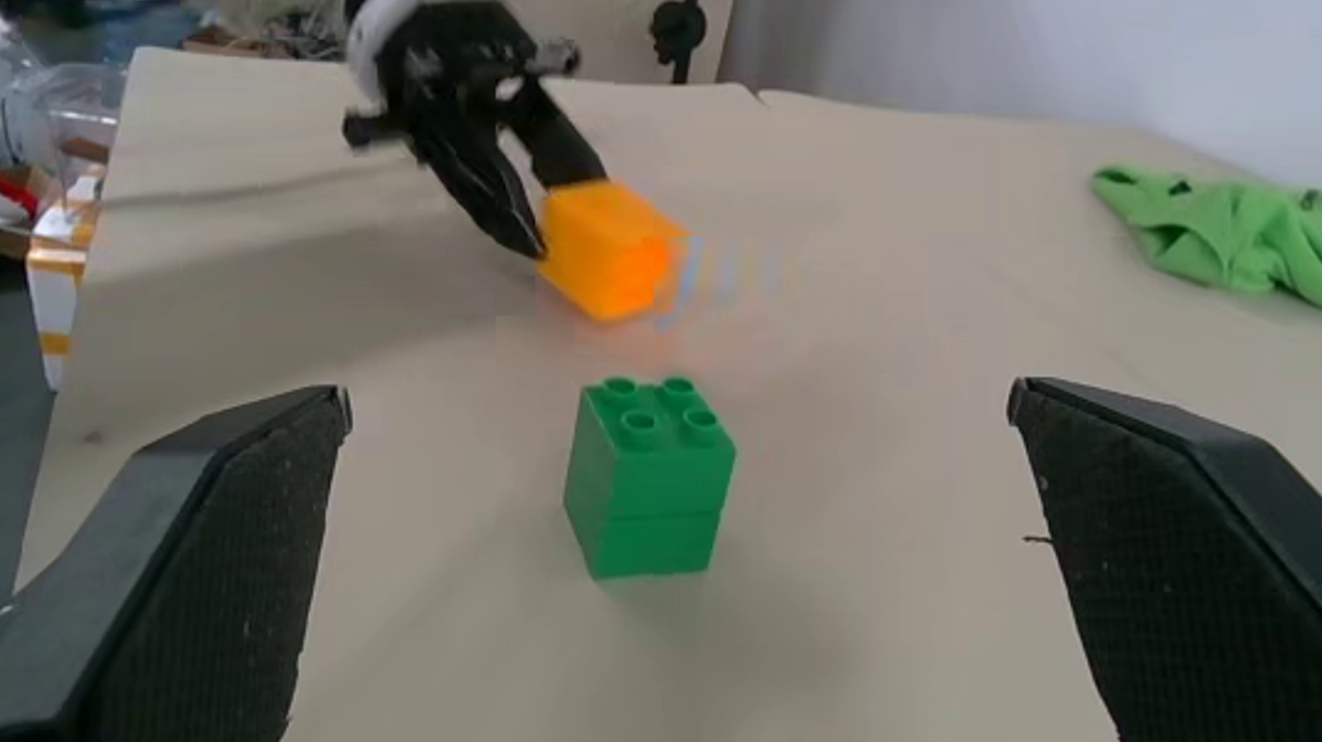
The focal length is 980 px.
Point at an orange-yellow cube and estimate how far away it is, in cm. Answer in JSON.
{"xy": [612, 255], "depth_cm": 33.7}
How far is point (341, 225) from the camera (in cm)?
40.1
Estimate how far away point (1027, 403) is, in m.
0.103
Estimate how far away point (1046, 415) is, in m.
0.099
